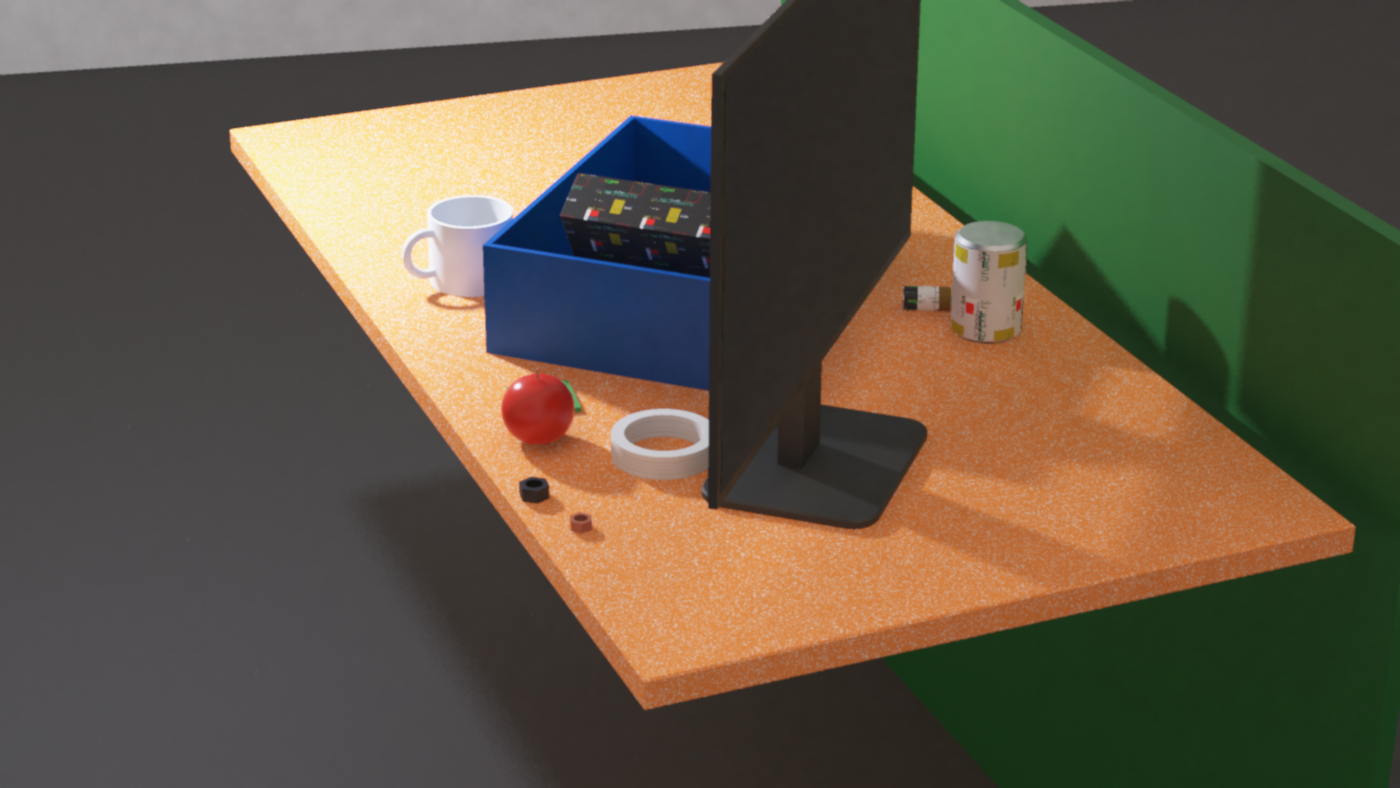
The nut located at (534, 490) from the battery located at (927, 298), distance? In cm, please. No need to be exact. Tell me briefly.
Just about 58 centimeters.
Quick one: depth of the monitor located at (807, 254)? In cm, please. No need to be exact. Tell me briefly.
246 centimeters.
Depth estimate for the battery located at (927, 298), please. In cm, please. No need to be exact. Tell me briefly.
292 centimeters, roughly.
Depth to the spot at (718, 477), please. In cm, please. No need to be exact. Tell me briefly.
Roughly 230 centimeters from the viewpoint.
